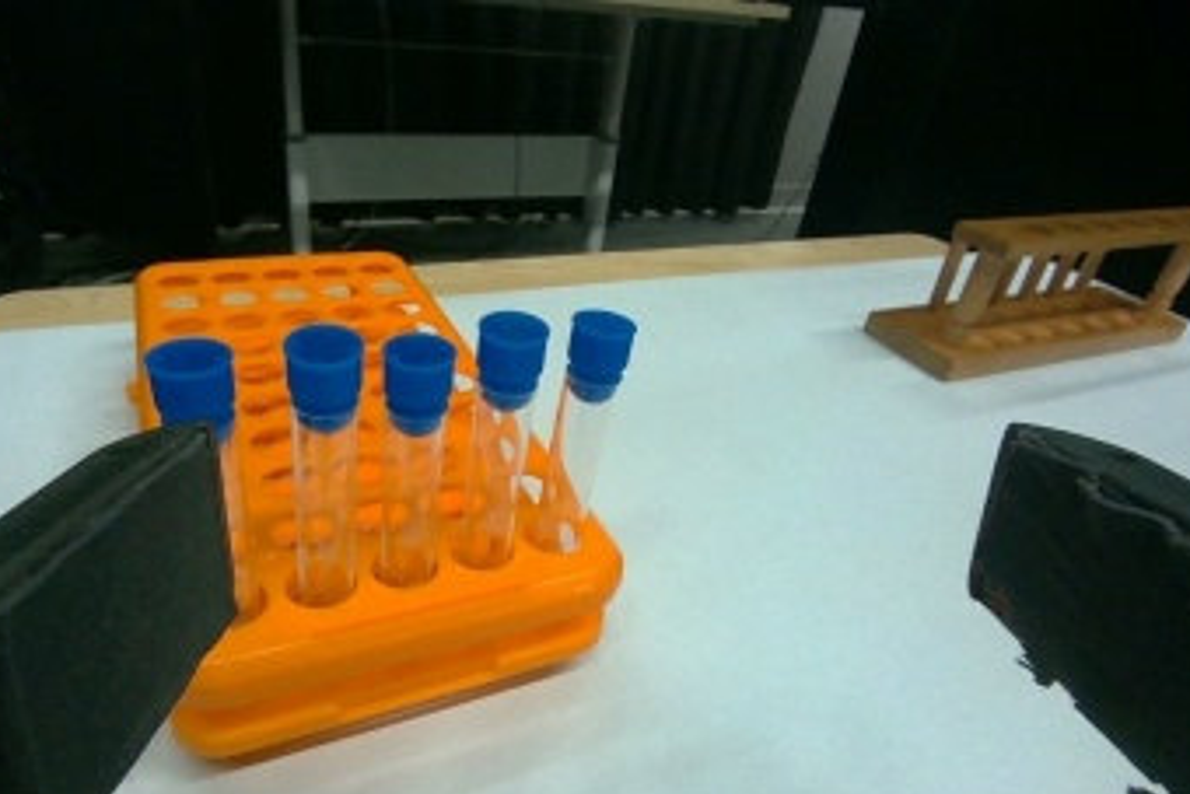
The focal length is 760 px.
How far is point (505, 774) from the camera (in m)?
0.210
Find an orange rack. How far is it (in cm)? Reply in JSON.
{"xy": [309, 673], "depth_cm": 18.6}
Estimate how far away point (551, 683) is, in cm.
23.7
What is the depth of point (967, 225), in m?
0.421
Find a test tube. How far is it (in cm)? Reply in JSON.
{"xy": [323, 344], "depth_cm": 15.7}
